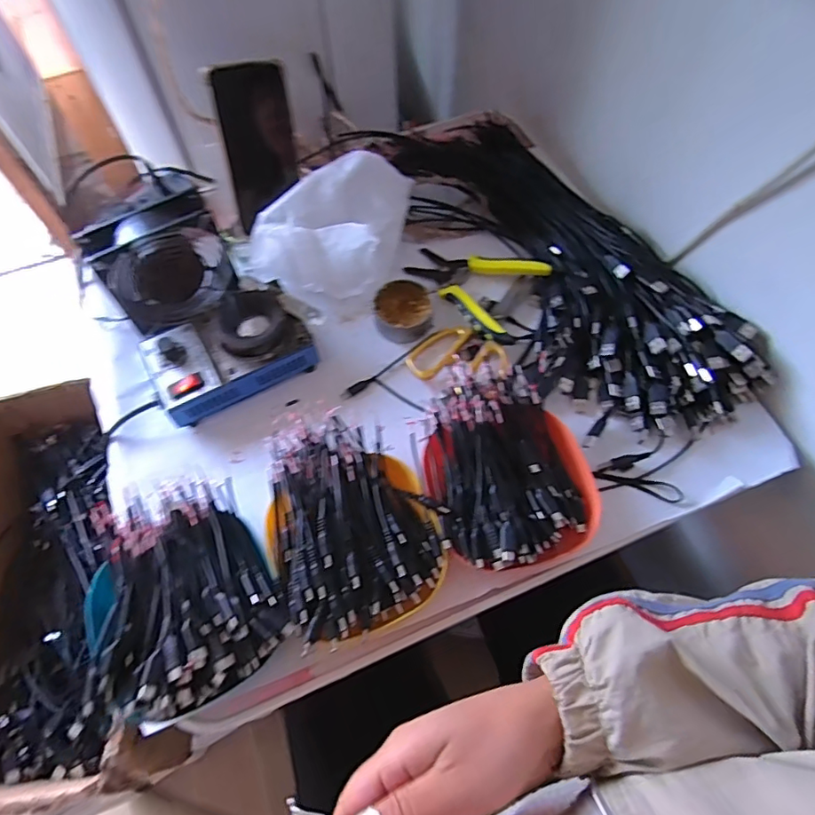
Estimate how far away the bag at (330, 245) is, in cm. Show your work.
Edge pixels: (375, 153), (298, 300)
Physical size ≈ 17.7 cm
Size in the image = √((375 - 298)² + (300 - 153)²) = 166 px
Focal length ≈ 540 px
Depth = focal length · physical size / size in the image = 540 · 17.7 / 166 = 57.6 cm
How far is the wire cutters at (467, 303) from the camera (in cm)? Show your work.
Edge pixels: (403, 269), (552, 272)
Physical size ≈ 15.9 cm
Size in the image = √((552 - 403)² + (272 - 269)²) = 149 px
Depth = focal length · physical size / size in the image = 540 · 15.9 / 149 = 57.6 cm
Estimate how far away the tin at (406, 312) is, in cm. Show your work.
Edge pixels: (403, 279), (403, 344)
Physical size ≈ 6.9 cm
Size in the image = 344 - 279 = 65 px
Depth = focal length · physical size / size in the image = 540 · 6.9 / 65 = 57.3 cm
